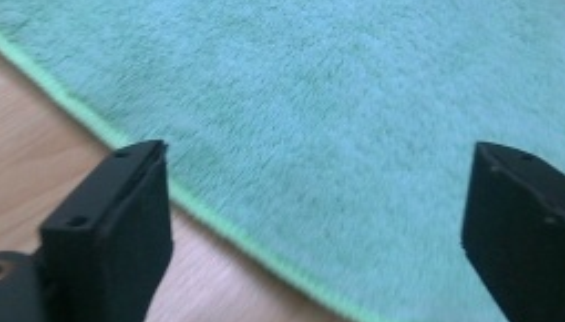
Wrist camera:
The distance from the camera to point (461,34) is 244 millimeters.
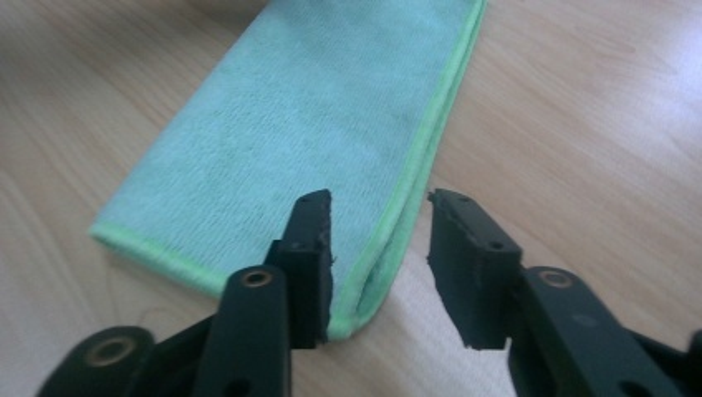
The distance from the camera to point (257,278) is 72 millimeters.
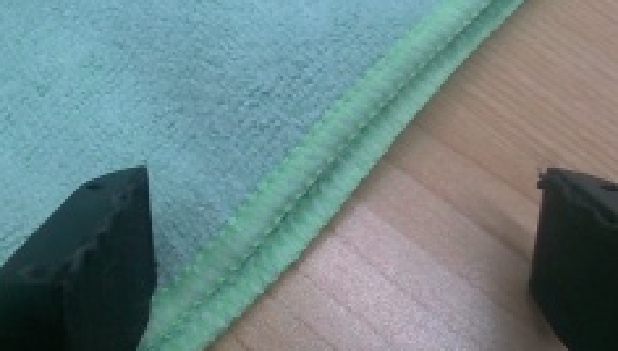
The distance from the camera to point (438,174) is 115 millimeters.
